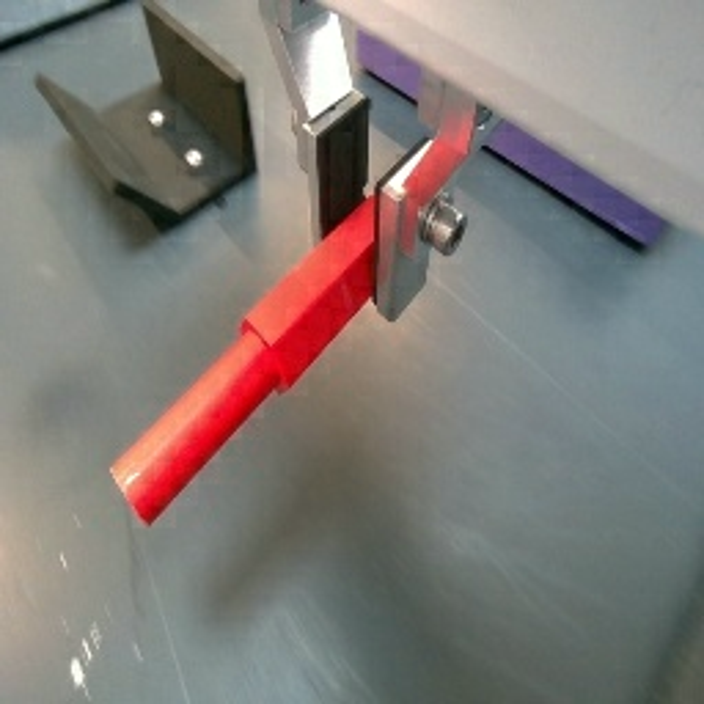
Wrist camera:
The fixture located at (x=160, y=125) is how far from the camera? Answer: 29.0 cm
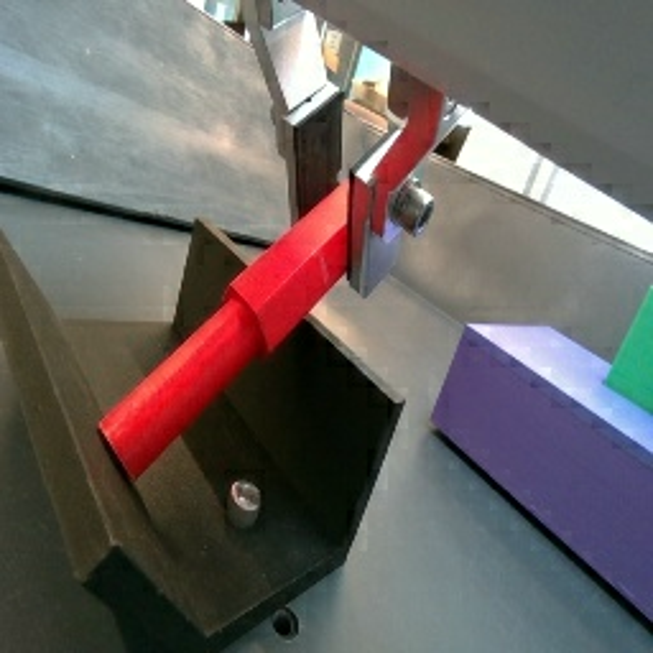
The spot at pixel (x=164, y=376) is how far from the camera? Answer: 10.9 cm
